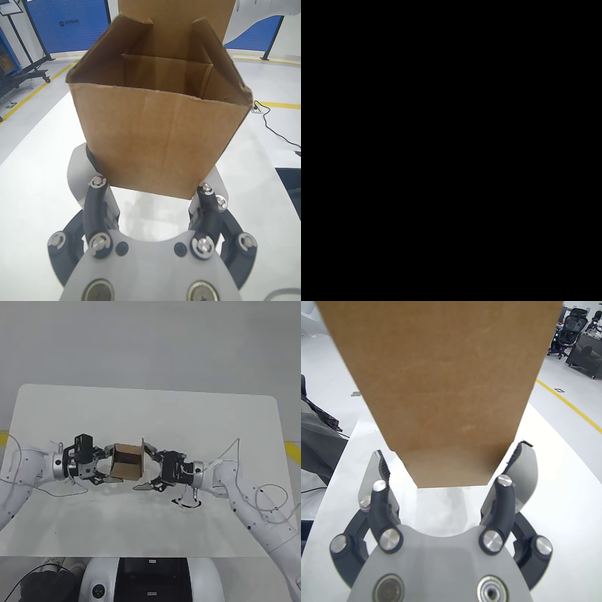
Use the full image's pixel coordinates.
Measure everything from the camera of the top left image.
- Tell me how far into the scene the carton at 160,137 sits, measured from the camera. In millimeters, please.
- Around 72 mm.
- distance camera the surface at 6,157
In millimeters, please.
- Around 1116 mm.
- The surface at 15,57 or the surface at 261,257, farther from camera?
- The surface at 15,57.
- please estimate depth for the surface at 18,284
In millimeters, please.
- Around 152 mm.
